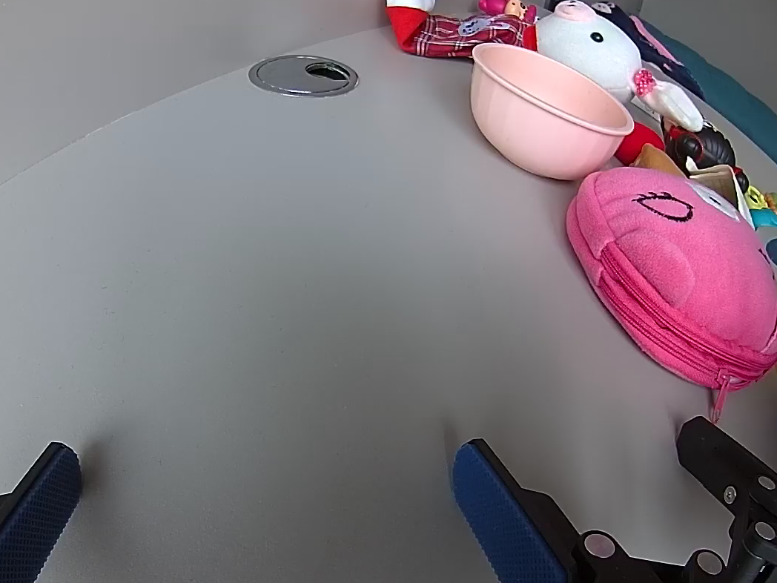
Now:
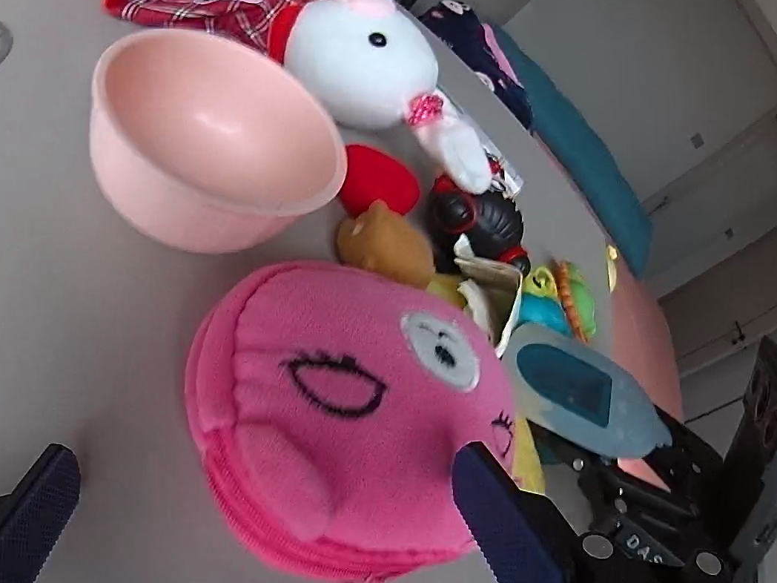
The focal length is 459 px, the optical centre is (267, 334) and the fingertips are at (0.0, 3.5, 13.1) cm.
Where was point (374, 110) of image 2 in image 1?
[614, 90]
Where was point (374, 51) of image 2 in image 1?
[598, 46]
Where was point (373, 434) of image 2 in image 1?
[696, 232]
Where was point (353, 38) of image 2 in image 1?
[582, 40]
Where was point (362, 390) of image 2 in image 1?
[681, 207]
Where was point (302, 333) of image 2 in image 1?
[637, 185]
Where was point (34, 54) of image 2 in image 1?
[378, 79]
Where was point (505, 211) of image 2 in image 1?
[719, 142]
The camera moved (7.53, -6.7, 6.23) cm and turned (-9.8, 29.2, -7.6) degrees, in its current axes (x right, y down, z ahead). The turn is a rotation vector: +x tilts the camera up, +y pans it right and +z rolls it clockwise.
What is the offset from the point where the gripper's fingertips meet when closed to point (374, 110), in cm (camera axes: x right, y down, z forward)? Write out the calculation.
In image 1: (614, 90)
Lens distortion: too large to triangulate
Depth by eye ~ 20.4 cm
Right of the camera ~ 5.3 cm
Down from the camera ~ -11.1 cm
Offset = (right, down, depth) - fingertips = (5.3, -11.1, 20.4) - (0.0, 3.5, 13.1) = (5.3, -14.6, 7.3) cm
Would the fingertips close on that exact spot? no
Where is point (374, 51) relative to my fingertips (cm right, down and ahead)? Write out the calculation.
In image 1: (598, 46)
Lens distortion: too large to triangulate
Depth by eye ~ 18.6 cm
Right of the camera ~ 5.1 cm
Down from the camera ~ -13.6 cm
Offset = (right, down, depth) - fingertips = (5.1, -13.6, 18.6) - (0.0, 3.5, 13.1) = (5.1, -17.1, 5.5) cm
Would the fingertips close on that exact spot? no
